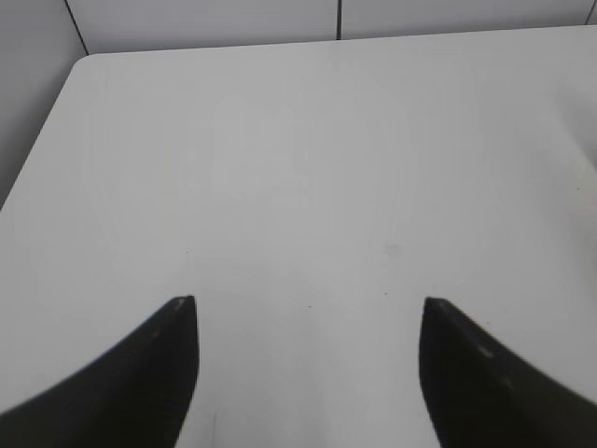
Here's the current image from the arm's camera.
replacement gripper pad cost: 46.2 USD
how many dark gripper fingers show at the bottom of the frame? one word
Two
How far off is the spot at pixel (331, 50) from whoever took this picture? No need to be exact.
Around 640 millimetres.
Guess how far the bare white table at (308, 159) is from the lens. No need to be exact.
Around 493 millimetres.
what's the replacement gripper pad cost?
46.2 USD
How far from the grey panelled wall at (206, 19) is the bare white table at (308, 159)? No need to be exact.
Around 306 millimetres.
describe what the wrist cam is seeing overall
A plain white tabletop fills most of the view, with nothing clearly sitting on it apart from a few faint marks. Two dark, blurry gripper fingers poke in from the bottom edge. Grey surfaces with dark lines between them run along the top.
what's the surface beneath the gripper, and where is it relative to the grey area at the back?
A white tabletop is beneath the gripper, in front of the grey area.
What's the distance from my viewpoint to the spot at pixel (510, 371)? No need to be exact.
Around 82 millimetres.
